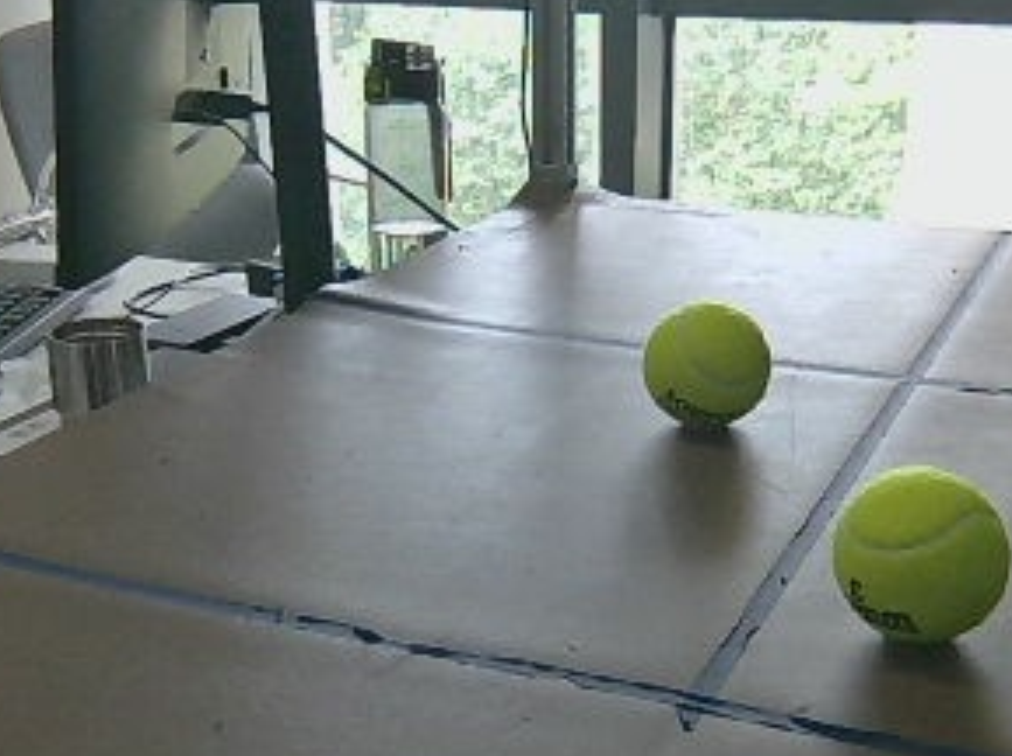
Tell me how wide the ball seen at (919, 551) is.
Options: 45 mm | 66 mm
66 mm
